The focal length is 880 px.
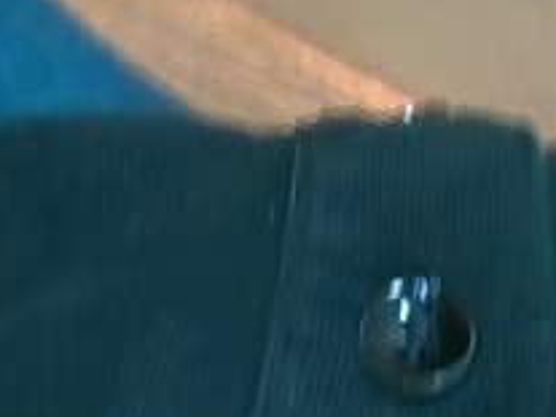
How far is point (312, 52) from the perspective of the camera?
281 mm

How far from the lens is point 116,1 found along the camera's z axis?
280mm

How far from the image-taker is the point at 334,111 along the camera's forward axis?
27.2 centimetres

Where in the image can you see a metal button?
[420, 337]

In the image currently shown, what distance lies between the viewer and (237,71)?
0.27 m

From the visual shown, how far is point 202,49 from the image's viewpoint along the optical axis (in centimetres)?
27.6

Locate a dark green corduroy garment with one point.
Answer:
(25, 364)

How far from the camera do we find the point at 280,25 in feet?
0.93
